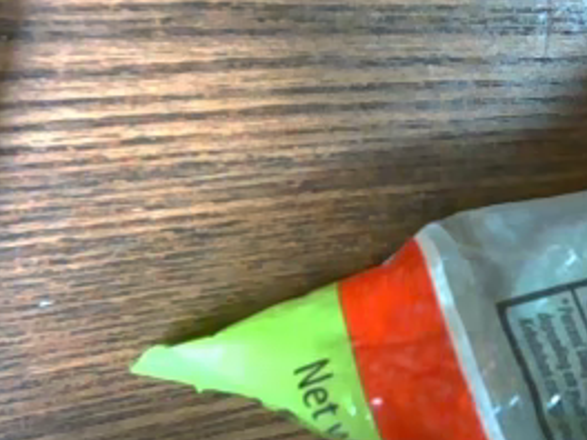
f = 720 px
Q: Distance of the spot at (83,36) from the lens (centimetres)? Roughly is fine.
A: About 7cm from the camera.
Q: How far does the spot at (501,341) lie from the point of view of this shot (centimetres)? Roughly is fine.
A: Looks like 7cm.
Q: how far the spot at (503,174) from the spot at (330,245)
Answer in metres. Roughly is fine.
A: I get 0.02m.
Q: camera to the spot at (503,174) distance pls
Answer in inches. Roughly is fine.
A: Estimated at 3in.
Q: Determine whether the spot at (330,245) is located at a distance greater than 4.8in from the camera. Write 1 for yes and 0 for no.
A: 0
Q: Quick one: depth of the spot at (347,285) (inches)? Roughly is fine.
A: The spot at (347,285) sits about 3in away.
